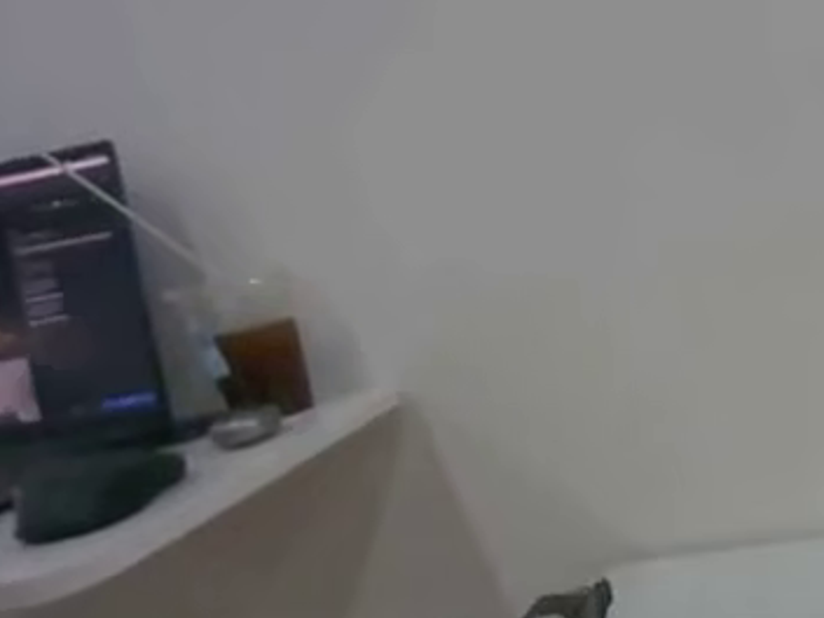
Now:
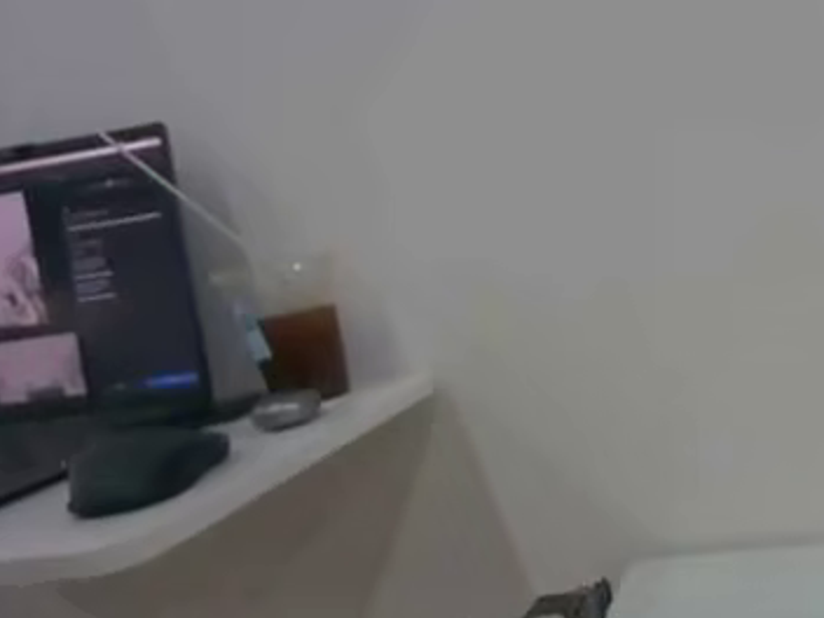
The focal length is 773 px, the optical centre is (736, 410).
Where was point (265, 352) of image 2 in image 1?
[223, 369]
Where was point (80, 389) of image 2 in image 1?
[34, 414]
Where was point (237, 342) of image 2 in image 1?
[194, 360]
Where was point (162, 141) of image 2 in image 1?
[110, 159]
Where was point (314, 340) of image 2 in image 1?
[274, 355]
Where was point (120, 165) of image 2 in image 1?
[66, 185]
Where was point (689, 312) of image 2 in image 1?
[652, 313]
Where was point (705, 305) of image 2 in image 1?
[668, 305]
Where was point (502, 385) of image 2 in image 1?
[467, 393]
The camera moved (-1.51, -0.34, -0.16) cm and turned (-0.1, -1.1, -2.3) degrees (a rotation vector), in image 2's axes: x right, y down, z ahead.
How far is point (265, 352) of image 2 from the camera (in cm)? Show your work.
Same point in image 1: (223, 369)
Lens distortion: small
Corrected for the turn = (223, 369) rotated by (0.1, 1.1, 2.3) degrees = (246, 348)
Disparity in x = 246 − 265 = -19 px
Pixels from centre = 246 − 736 = -490 px
Depth = (focal length × move right − pixels from centre × move ahead) ÷ disparity = (773 × (-1.51) − (-490) × (-0.16)) ÷ (-19) = (-1167.23 − 78.4) ÷ (-19) = -1245.63 ÷ (-19) = 65.6 cm
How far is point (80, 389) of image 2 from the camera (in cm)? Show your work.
Same point in image 1: (34, 414)
Lens distortion: too large to triangulate
Depth by eye ≈ 71.2 cm
